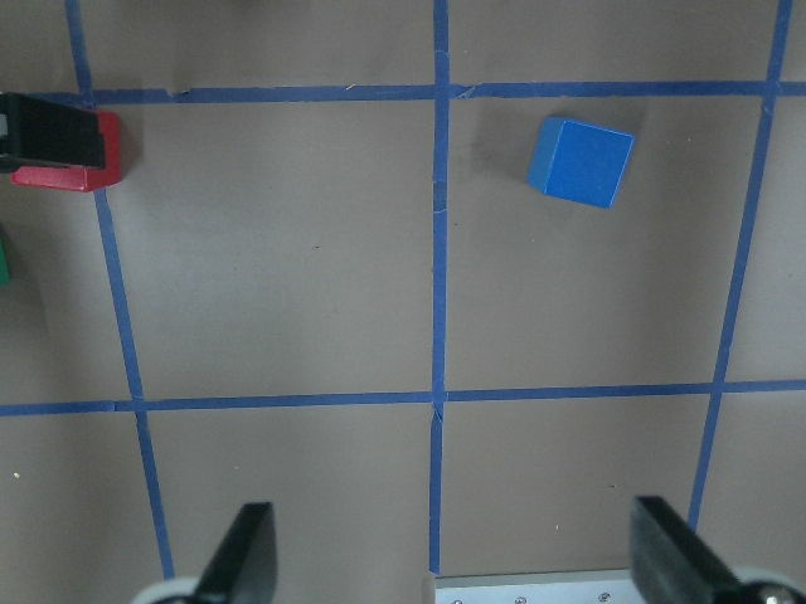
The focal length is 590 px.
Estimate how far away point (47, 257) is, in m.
0.438
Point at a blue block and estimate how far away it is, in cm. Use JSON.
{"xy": [581, 157], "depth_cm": 37.9}
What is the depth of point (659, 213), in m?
0.445
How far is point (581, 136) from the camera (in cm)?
37.5
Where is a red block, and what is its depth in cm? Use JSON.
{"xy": [68, 179], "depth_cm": 37.1}
